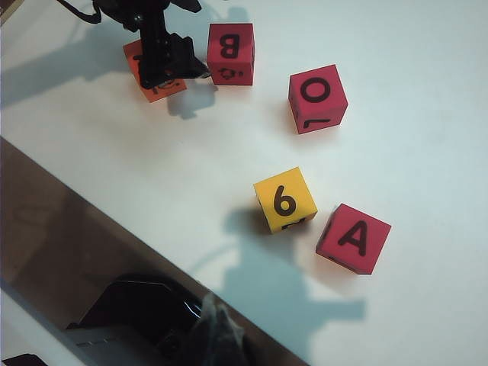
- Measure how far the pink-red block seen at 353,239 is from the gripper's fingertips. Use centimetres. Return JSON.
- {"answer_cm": 25.9}
